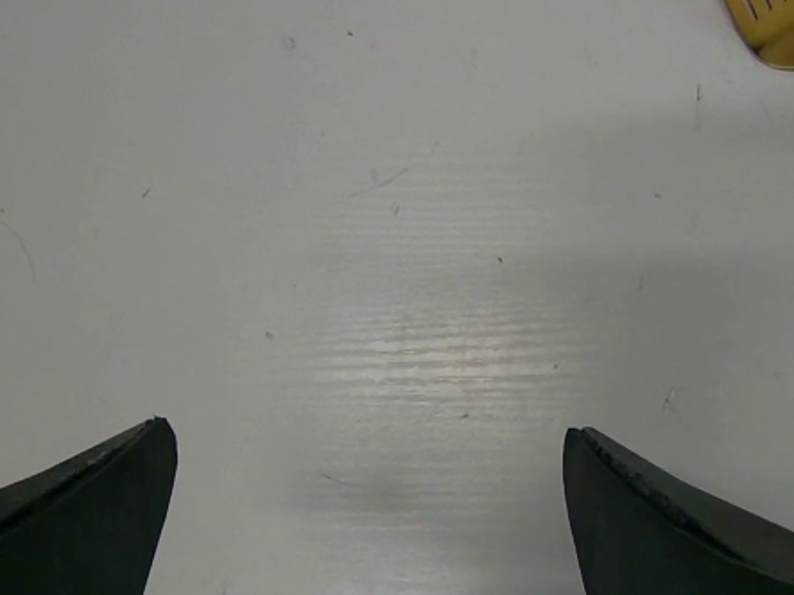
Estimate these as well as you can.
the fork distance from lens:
23.3 centimetres
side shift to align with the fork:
Right 13.2 centimetres
